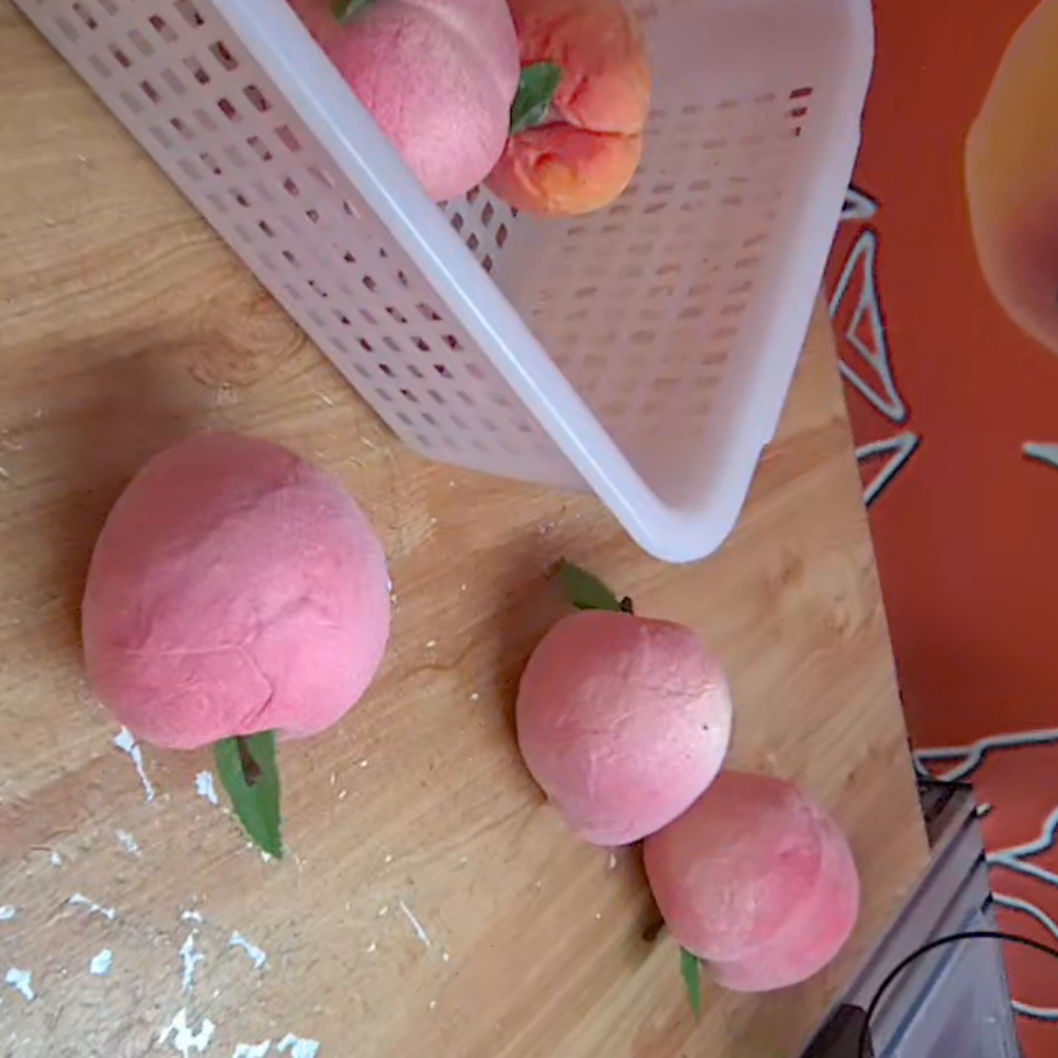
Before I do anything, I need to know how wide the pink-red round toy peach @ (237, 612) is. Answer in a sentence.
My estimate is 0.071 m.
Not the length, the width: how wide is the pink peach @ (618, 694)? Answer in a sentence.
I'd estimate 0.071 m.
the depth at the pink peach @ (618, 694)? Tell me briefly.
Looks like 0.362 m.
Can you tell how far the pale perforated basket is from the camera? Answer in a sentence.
The depth is 0.247 m.
